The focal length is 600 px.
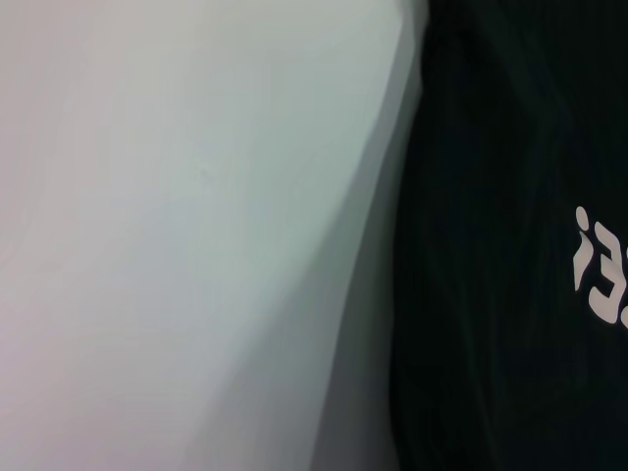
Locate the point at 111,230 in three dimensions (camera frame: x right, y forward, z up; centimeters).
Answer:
(-4.8, 14.7, 0.2)

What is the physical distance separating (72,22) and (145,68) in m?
0.020

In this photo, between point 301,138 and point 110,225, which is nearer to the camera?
point 110,225

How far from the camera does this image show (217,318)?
0.536 feet

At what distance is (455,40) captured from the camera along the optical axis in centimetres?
24.2

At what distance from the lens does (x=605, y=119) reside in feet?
1.157

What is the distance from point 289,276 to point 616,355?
223mm

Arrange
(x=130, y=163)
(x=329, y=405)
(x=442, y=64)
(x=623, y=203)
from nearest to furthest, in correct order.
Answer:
(x=130, y=163), (x=329, y=405), (x=442, y=64), (x=623, y=203)

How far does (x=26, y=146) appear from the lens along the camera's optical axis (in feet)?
0.448

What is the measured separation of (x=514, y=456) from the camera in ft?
0.800

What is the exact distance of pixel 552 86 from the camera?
0.984ft

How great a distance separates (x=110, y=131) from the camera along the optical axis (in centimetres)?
15.1

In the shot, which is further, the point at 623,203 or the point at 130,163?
the point at 623,203

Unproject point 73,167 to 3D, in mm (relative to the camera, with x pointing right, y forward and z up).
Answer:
(-55, 143, 17)

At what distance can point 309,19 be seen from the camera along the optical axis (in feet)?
0.674

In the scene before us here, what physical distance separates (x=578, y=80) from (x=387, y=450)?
241mm

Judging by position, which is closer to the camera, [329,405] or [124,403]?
[124,403]

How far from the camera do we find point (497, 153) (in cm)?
24.9

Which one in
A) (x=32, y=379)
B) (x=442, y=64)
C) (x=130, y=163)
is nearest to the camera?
(x=32, y=379)

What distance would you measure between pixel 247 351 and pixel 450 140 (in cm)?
11.9

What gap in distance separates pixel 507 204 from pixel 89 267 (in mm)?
177

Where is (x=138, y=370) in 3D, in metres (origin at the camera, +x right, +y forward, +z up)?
(-0.041, 0.146, -0.032)

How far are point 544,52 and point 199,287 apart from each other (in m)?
0.231
